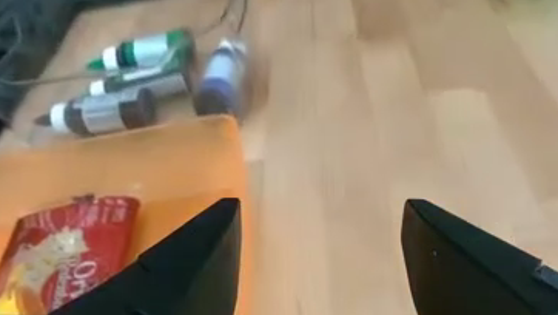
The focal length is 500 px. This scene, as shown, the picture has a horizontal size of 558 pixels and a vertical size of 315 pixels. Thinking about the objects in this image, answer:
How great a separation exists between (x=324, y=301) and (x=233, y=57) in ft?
0.839

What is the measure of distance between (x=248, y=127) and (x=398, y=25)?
206 mm

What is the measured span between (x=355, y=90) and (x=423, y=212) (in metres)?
0.369

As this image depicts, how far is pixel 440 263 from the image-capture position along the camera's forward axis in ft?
0.287

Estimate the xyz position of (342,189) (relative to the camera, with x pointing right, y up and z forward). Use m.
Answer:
(0.047, -0.023, 0.374)

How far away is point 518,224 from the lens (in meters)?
0.323

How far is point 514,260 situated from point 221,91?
0.384 metres

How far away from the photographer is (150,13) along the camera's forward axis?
67.2 cm

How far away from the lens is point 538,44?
1.496 ft

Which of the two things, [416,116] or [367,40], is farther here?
[367,40]

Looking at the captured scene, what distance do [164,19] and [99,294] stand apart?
24.74 inches

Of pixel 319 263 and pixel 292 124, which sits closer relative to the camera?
pixel 319 263

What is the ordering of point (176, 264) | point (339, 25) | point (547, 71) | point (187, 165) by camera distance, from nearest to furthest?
1. point (176, 264)
2. point (187, 165)
3. point (547, 71)
4. point (339, 25)

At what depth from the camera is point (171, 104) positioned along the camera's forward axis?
460 millimetres

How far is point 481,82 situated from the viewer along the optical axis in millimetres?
431

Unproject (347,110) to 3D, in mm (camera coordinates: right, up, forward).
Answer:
(60, 42, 439)

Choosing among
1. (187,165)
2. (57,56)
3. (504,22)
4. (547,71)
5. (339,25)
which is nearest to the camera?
(187,165)

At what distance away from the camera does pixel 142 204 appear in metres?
0.404

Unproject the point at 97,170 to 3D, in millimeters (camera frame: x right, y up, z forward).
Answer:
(-140, -10, 385)

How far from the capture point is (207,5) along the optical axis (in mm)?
654

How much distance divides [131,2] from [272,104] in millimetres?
360

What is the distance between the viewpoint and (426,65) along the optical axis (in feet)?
1.523

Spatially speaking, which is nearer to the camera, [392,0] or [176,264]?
[176,264]
